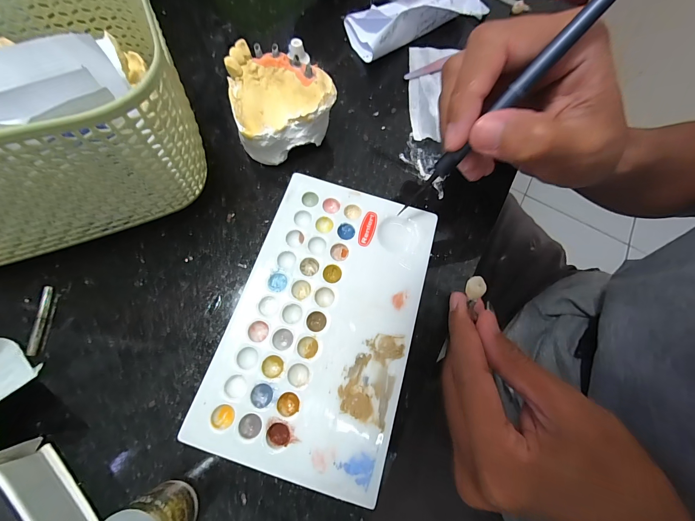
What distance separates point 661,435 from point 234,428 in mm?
267

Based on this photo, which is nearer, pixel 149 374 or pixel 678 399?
pixel 149 374

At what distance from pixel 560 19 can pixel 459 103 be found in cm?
5.0

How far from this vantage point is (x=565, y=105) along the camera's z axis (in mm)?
142

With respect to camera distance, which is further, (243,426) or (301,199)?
(301,199)

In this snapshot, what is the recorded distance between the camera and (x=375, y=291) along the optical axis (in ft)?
0.55

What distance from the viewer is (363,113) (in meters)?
0.23

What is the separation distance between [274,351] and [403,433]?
0.33 metres

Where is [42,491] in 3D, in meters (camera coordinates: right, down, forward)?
(-0.125, 0.095, 0.123)

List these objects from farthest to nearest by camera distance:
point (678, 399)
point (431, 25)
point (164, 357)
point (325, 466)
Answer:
point (431, 25) → point (678, 399) → point (164, 357) → point (325, 466)

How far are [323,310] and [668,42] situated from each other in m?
1.51

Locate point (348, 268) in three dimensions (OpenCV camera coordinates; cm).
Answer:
(0.1, 0.5, 17.0)

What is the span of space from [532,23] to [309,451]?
209 mm

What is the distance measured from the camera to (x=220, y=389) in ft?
0.48

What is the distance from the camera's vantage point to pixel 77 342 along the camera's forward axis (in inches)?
6.19

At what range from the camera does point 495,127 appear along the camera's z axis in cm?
13.4

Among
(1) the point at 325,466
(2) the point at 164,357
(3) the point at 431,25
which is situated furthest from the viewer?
(3) the point at 431,25

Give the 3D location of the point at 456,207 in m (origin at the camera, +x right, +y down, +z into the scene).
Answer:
(0.073, -0.036, 0.202)

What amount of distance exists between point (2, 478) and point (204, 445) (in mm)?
71

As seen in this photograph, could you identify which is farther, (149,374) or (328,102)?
(328,102)

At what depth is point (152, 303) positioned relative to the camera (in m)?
0.17

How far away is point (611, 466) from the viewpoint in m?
0.13

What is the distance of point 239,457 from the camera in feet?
0.45
